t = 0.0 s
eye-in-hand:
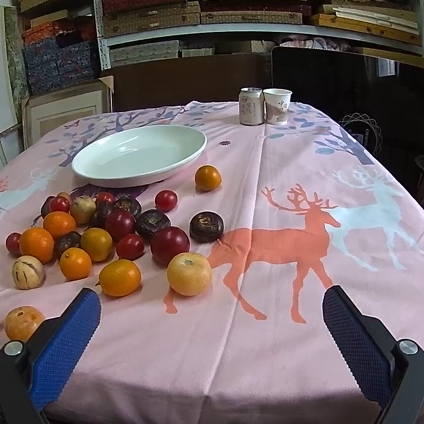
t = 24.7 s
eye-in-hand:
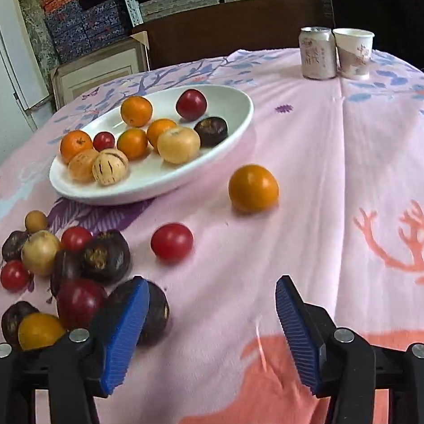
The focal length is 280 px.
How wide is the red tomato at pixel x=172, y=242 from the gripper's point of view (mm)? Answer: 31 mm
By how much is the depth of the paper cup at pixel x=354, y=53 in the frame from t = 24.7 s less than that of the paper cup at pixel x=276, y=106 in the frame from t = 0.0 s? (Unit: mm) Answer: 276 mm
